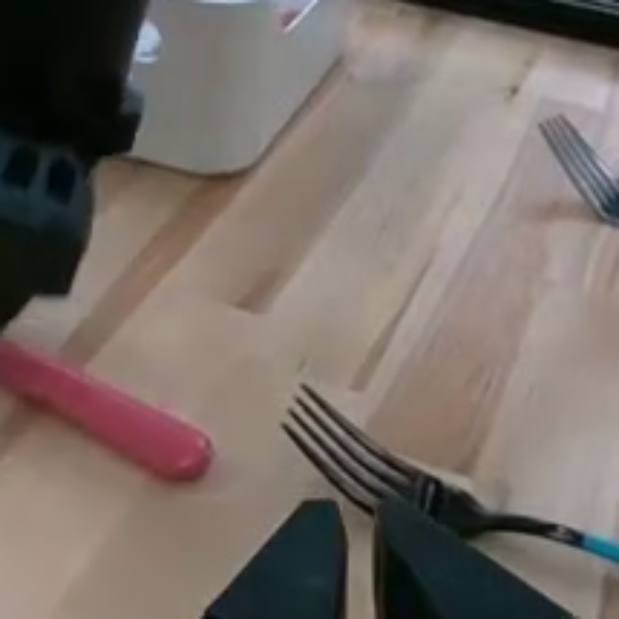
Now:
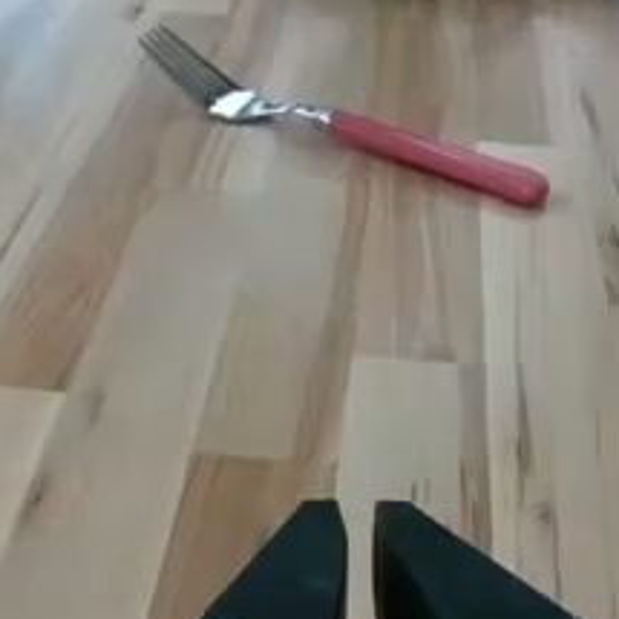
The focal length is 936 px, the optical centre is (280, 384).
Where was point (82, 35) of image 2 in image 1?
[461, 106]
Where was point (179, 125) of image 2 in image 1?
[567, 218]
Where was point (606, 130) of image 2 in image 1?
out of view
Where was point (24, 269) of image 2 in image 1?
[421, 338]
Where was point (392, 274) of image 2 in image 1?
out of view
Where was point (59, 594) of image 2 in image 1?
out of view
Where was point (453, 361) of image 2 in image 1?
out of view
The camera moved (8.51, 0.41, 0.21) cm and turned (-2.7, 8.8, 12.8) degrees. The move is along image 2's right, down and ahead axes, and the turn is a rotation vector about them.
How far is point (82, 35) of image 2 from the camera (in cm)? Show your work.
In image 1: (461, 106)
Lens distortion: small
Corrected for the turn = (461, 106) rotated by (2.7, -8.8, -12.8) degrees = (247, 44)
Shift in x = 247 - 82 = 165 px
Pixels from centre = 247 - 280 = -33 px
Depth = (focal length * move right - pixels from centre * move ahead) / shift = (936 * 8.51 - (-33) * 0.21) / 165 = (7965.36 - (-6.93)) / 165 = 7972.29 / 165 = 48.3 cm
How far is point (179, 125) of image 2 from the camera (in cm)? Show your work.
In image 1: (567, 218)
Lens distortion: small
Corrected for the turn = (567, 218) rotated by (2.7, -8.8, -12.8) degrees = (372, 136)
Shift in x = 372 - 179 = 193 px
Pixels from centre = 372 - 280 = 92 px
Depth = (focal length * move right - pixels from centre * move ahead) / shift = (936 * 8.51 - 92 * 0.21) / 193 = (7965.36 - 19.32) / 193 = 7946.04 / 193 = 41.2 cm
